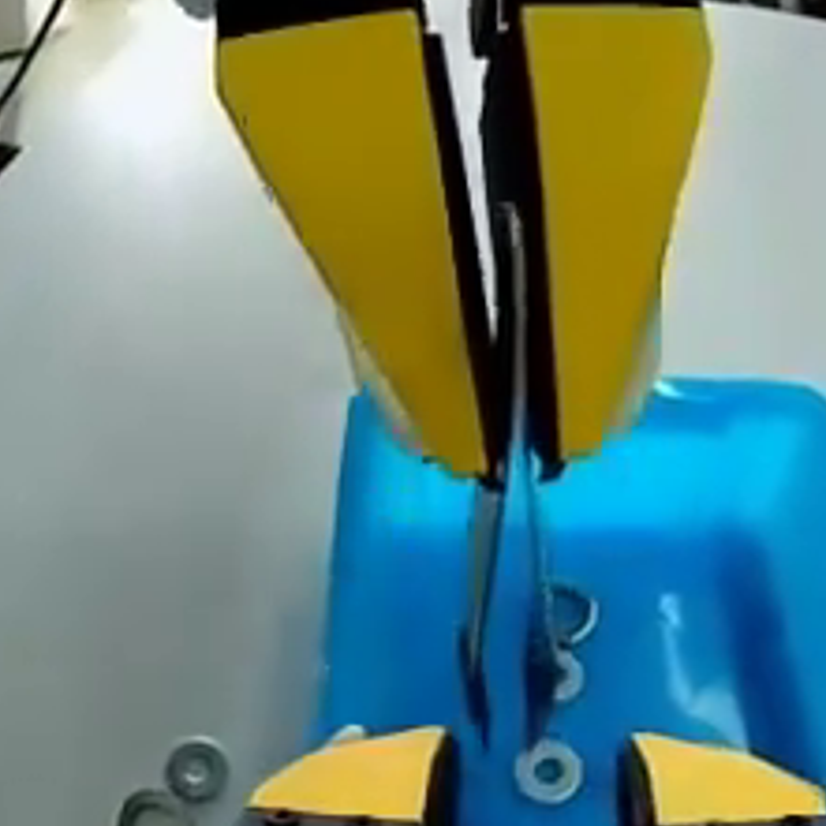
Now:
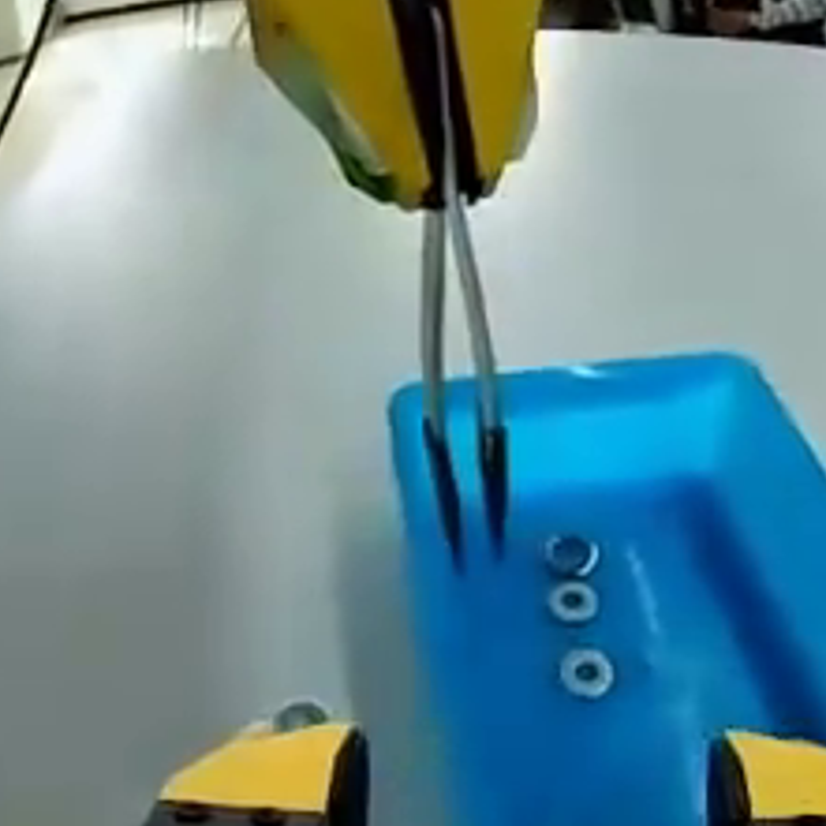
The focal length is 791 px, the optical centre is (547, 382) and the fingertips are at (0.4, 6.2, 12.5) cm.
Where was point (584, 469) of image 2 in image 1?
[623, 506]
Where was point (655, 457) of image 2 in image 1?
[703, 501]
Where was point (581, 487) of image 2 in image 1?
[616, 527]
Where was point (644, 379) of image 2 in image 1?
[709, 406]
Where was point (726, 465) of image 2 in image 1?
[779, 518]
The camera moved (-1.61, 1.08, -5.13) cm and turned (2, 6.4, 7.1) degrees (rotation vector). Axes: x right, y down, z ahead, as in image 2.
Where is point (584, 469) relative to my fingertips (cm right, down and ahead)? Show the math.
In image 1: (623, 506)
Lens distortion: small
With the camera's turn undone = (623, 506) rotated by (-2, -6.4, -7.1) degrees = (551, 529)
Parallax in y = 529 − 469 = 60 px
Pixels from centre = 529 − 382 = 147 px
Depth = (focal length × move down − pixels from centre × move ahead) ÷ parallax = (791 × 1.08 − 147 × (-5.13)) ÷ 60 = (854.28 − (-754.11)) ÷ 60 = 1608.39 ÷ 60 = 26.8 cm
Right of the camera = (x − centre x) × depth ÷ focal length = (584 − 547) × 26.8 ÷ 791 = 1.3 cm
Down from the camera = (y − centre y) × depth ÷ focal length = (469 − 382) × 26.8 ÷ 791 = 2.9 cm
From the fingertips = (right, down, depth) − fingertips = (1.3, 2.9, 26.8) − (0.4, 6.2, 12.5) = (0.9, -3.3, 14.3) cm
Between the fingers? no
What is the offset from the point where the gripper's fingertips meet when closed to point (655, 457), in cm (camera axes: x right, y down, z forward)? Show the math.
In image 1: (703, 501)
Lens distortion: small
With the camera's turn undone = (703, 501) rotated by (-2, -6.4, -7.1) degrees = (629, 513)
Parallax in y = 513 − 457 = 56 px
Pixels from centre = 513 − 382 = 131 px
Depth = (focal length × move down − pixels from centre × move ahead) ÷ parallax = (791 × 1.08 − 131 × (-5.13)) ÷ 56 = (854.28 − (-672.03)) ÷ 56 = 1526.31 ÷ 56 = 27.3 cm
Right of the camera = (x − centre x) × depth ÷ focal length = (655 − 547) × 27.3 ÷ 791 = 3.7 cm
Down from the camera = (y − centre y) × depth ÷ focal length = (457 − 382) × 27.3 ÷ 791 = 2.6 cm
From the fingertips = (right, down, depth) − fingertips = (3.7, 2.6, 27.3) − (0.4, 6.2, 12.5) = (3.3, -3.6, 14.8) cm
Between the fingers? no
